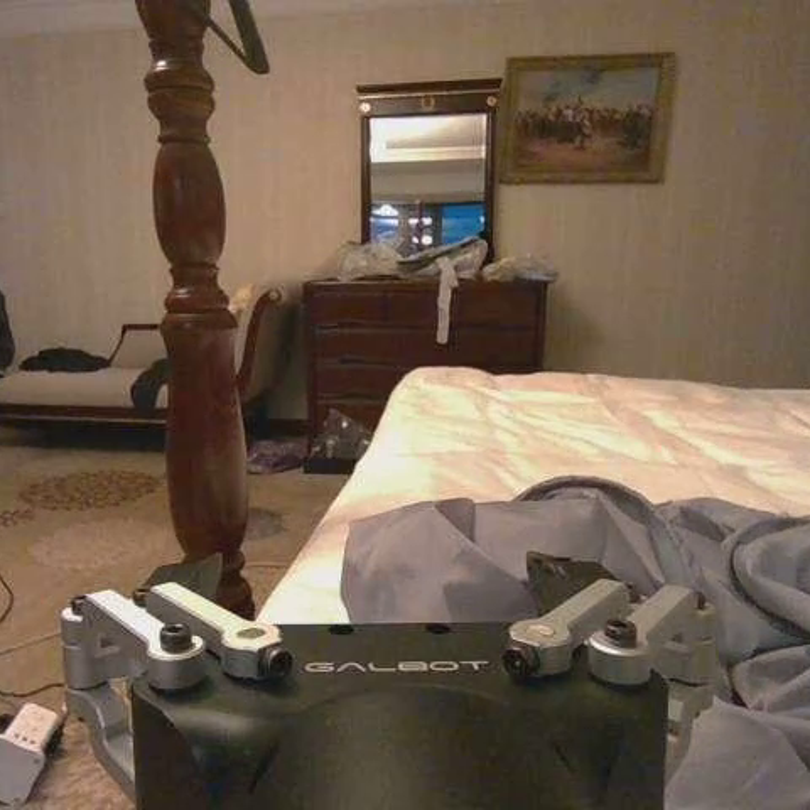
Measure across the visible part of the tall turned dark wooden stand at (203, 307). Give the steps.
True size ≈ 7.1 cm
Edges: (166, 310), (228, 306)
Size in the image = sqrt((228 - 166)^2 + (310 - 306)^2) = 62 px
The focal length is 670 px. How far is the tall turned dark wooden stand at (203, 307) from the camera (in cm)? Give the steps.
Depth = focal length * true size / size in the image = 670 * 7.1 / 62 = 76.7 cm
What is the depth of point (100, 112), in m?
3.840
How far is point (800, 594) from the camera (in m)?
0.382
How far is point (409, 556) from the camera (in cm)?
37.1
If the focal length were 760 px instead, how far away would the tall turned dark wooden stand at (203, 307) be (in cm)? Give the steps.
Depth = focal length * true size / size in the image = 760 * 7.1 / 62 = 87.0 cm
